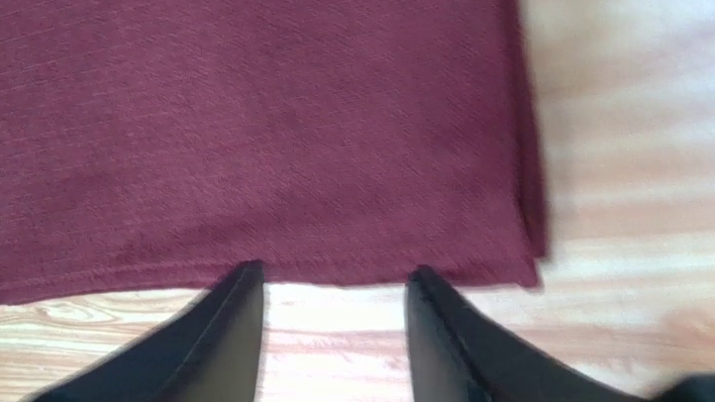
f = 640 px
- How far away from the viewer does the spot at column 524, row 353 sit?
- approximately 9.2 centimetres
- How far away from the viewer does the spot at column 112, row 107 sit?
- approximately 22.9 centimetres
- How far away from the viewer does the spot at column 433, row 118 sit?
- approximately 19.3 centimetres
- How far away from the viewer does the spot at column 69, row 116 sit?
- approximately 23.7 centimetres
- How far away from the viewer does the spot at column 223, row 304 sit?
- approximately 11.3 centimetres
- How far away from the viewer does the spot at column 340, row 251 sit?
- approximately 22.6 centimetres
